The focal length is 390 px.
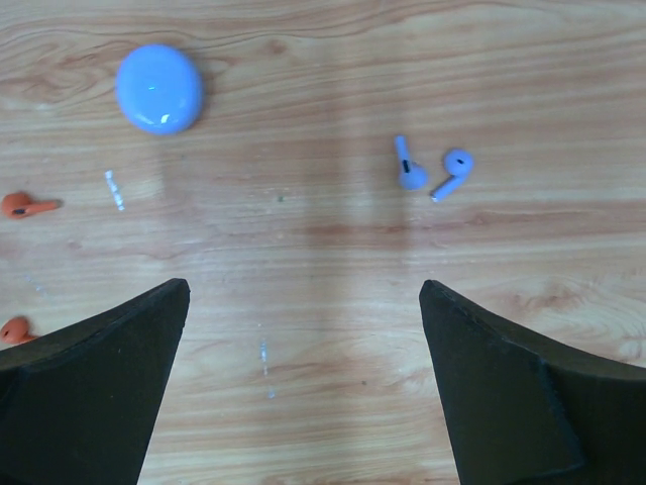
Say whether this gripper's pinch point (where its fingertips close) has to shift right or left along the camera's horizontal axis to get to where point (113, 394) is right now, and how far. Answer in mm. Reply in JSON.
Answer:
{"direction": "left", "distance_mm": 46}

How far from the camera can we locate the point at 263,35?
0.753 feet

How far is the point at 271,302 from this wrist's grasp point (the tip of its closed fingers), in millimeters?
115

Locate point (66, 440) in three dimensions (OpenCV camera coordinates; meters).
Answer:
(-0.052, 0.041, 0.080)

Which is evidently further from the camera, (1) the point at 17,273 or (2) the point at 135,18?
(1) the point at 17,273

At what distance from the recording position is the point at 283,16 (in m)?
0.227

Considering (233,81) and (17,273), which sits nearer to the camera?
(233,81)

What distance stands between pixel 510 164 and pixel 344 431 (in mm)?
208

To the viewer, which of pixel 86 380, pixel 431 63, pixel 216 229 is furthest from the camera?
pixel 216 229

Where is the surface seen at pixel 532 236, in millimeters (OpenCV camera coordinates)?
(132, -2, 243)

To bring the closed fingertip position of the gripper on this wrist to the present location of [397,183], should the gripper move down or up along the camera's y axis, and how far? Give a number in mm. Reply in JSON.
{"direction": "up", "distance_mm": 54}

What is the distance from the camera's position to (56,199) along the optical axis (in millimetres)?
254

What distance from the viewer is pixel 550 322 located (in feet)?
0.827

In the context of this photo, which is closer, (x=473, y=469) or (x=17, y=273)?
(x=473, y=469)

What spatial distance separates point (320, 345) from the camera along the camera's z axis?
263 millimetres

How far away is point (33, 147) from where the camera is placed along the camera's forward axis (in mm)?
248

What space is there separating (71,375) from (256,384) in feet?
0.664

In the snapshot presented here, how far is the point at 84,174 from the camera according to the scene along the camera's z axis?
25.0 centimetres

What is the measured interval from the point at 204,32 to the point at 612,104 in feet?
0.797

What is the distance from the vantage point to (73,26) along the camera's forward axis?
0.767ft

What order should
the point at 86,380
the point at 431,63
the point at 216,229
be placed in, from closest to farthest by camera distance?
the point at 86,380
the point at 431,63
the point at 216,229

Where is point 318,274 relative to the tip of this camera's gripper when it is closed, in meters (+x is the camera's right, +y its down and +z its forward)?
(0.005, 0.003, 0.105)

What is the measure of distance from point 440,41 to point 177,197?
0.605ft

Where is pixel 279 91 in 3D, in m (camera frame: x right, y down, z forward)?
(-0.025, -0.089, 0.235)

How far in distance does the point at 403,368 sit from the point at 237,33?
0.234m

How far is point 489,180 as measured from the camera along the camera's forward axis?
23.8 cm

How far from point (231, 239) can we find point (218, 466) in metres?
0.169
